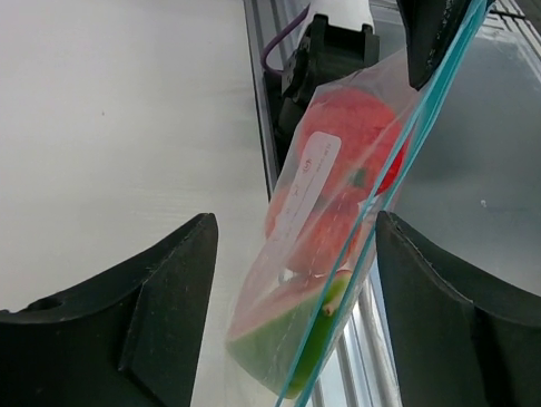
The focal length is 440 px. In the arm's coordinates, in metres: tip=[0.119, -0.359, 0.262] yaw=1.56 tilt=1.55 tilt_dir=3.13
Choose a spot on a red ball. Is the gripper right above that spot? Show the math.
Red ball: at (357, 123)
Going straight down, the gripper lands at: (217, 385)
Error right in the image ≈ 0.031 m
Error up in the image ≈ 0.063 m
Image right, in the arm's axes = (cos(yaw), sin(yaw)) = (cos(1.56), sin(1.56)) = (0.011, 1.000)
Image up, in the arm's axes = (-sin(yaw), cos(yaw)) = (-1.000, 0.011)
Move = error right × image right + error up × image up = 0.031 × (0.011, 1.000) + 0.063 × (-1.000, 0.011) = (-0.063, 0.032) m
Goal = tip + move = (0.119, -0.359) + (-0.063, 0.032) = (0.056, -0.327) m
Distance to move = √((-0.063)² + 0.032²) = 0.071 m
Lined up (within 0.02 m)? 0.071 ≥ 0.02, so no
